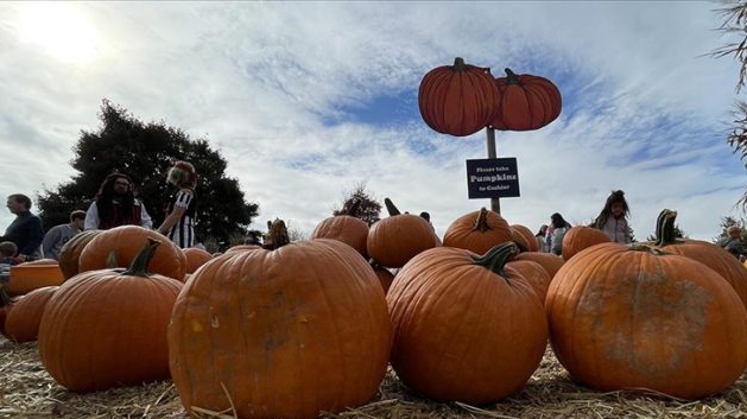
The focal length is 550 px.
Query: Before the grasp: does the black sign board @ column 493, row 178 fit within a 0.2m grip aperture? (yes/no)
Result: No.
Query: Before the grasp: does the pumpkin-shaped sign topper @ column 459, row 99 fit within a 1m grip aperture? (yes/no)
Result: Yes.
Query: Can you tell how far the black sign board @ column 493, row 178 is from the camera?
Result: About 4.5m.
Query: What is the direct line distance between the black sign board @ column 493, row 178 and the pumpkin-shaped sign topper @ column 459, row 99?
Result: About 0.9m.
